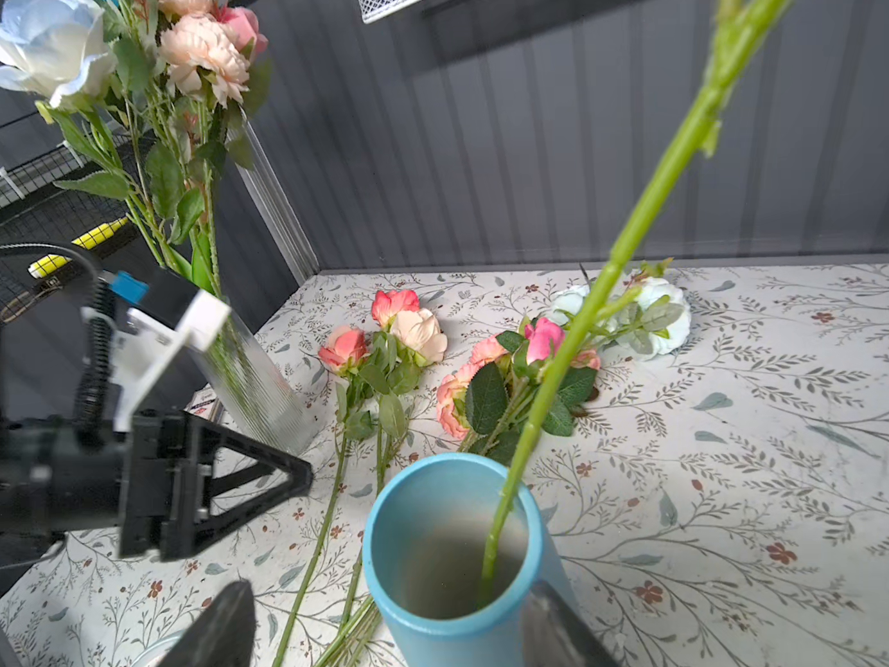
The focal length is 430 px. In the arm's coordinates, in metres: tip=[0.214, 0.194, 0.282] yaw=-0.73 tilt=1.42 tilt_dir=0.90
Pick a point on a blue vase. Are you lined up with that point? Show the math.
Blue vase: at (430, 520)
Going straight down, the gripper lands: below the picture
Error right in the picture: about -0.007 m
Error up in the picture: about 0.072 m
Picture right, in the arm's axes = (cos(yaw), sin(yaw)) = (cos(-0.73), sin(-0.73)) = (0.745, -0.667)
Picture up, in the arm's axes = (-sin(yaw), cos(yaw)) = (0.667, 0.745)
Move = error right * picture right + error up * picture up = -0.007 * (0.745, -0.667) + 0.072 * (0.667, 0.745) = (0.043, 0.058) m
New position = tip + move = (0.214, 0.194) + (0.043, 0.058) = (0.257, 0.252) m
Length of the move = sqrt(0.043^2 + 0.058^2) = 0.072 m
Lined up (within 0.02 m)? 0.072 >= 0.02, so no
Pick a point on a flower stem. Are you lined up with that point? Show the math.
Flower stem: at (755, 19)
Going straight down, the gripper lands: below the picture
Error right in the picture: about 0.081 m
Error up in the picture: about 0.024 m
Picture right, in the arm's axes = (cos(yaw), sin(yaw)) = (cos(-0.73), sin(-0.73)) = (0.745, -0.667)
Picture up, in the arm's axes = (-sin(yaw), cos(yaw)) = (0.667, 0.745)
Move = error right * picture right + error up * picture up = 0.081 * (0.745, -0.667) + 0.024 * (0.667, 0.745) = (0.076, -0.036) m
New position = tip + move = (0.214, 0.194) + (0.076, -0.036) = (0.290, 0.158) m
Length of the move = sqrt(0.076^2 + (-0.036)^2) = 0.084 m
Lined up (within 0.02 m)? 0.084 >= 0.02, so no
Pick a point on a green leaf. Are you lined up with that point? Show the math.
Green leaf: at (485, 394)
Going straight down, the gripper lands: below the picture
Error right in the picture: about 0.030 m
Error up in the picture: about 0.268 m
Picture right, in the arm's axes = (cos(yaw), sin(yaw)) = (cos(-0.73), sin(-0.73)) = (0.745, -0.667)
Picture up, in the arm's axes = (-sin(yaw), cos(yaw)) = (0.667, 0.745)
Move = error right * picture right + error up * picture up = 0.030 * (0.745, -0.667) + 0.268 * (0.667, 0.745) = (0.201, 0.180) m
New position = tip + move = (0.214, 0.194) + (0.201, 0.180) = (0.415, 0.374) m
Length of the move = sqrt(0.201^2 + 0.180^2) = 0.270 m
Lined up (within 0.02 m)? 0.270 >= 0.02, so no
